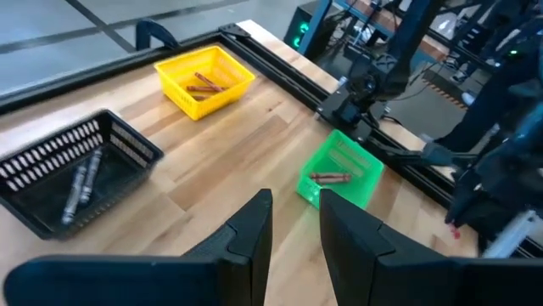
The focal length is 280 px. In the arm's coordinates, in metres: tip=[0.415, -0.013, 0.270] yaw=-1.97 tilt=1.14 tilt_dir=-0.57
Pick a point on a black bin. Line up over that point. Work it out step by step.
Black bin: pixel (38, 168)
Going straight down, the gripper lands: below the image
Error right in the image ≈ -0.223 m
Error up in the image ≈ 0.152 m
Image right, in the arm's axes = (cos(yaw), sin(yaw)) = (cos(-1.97), sin(-1.97)) = (-0.389, -0.921)
Image up, in the arm's axes = (-sin(yaw), cos(yaw)) = (0.921, -0.389)
Move = error right × image right + error up × image up = -0.223 × (-0.389, -0.921) + 0.152 × (0.921, -0.389) = (0.227, 0.146) m
Target = tip + move = (0.415, -0.013) + (0.227, 0.146) = (0.642, 0.133) m
Distance to move = √(0.227² + 0.146²) = 0.270 m
Already lined up (within 0.02 m)? 0.270 ≥ 0.02, so no
